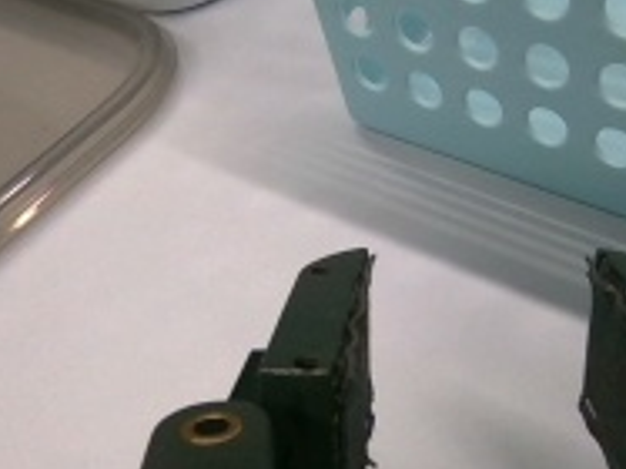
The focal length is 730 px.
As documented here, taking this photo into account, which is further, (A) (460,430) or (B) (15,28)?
(B) (15,28)

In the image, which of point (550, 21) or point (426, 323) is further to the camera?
point (426, 323)

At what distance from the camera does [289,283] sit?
0.163 meters

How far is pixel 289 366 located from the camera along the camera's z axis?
7.4 cm

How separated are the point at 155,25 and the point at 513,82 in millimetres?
134

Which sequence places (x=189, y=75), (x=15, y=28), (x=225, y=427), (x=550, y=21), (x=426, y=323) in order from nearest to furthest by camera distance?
(x=225, y=427) < (x=550, y=21) < (x=426, y=323) < (x=189, y=75) < (x=15, y=28)

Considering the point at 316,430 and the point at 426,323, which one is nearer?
the point at 316,430

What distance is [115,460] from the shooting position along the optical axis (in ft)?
0.473

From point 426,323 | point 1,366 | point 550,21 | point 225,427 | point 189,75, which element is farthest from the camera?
point 189,75

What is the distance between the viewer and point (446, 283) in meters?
0.152

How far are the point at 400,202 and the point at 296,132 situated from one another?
0.132 feet

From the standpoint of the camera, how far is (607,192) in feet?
0.480

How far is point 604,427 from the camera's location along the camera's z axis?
0.088 metres

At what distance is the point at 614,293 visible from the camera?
0.285 feet

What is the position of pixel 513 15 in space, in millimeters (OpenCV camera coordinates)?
(37, -40, 129)

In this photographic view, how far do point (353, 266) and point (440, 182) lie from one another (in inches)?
3.19

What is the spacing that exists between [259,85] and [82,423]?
0.106m

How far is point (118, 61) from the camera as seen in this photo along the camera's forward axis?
0.233 m

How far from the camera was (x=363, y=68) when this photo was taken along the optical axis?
0.170 metres

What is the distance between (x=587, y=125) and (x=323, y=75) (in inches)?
3.62

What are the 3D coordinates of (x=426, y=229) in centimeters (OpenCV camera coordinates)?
(2.6, -0.1, 16.3)

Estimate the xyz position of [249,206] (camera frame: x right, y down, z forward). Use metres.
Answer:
(-0.015, -0.007, 0.182)

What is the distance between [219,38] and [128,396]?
12.4 cm
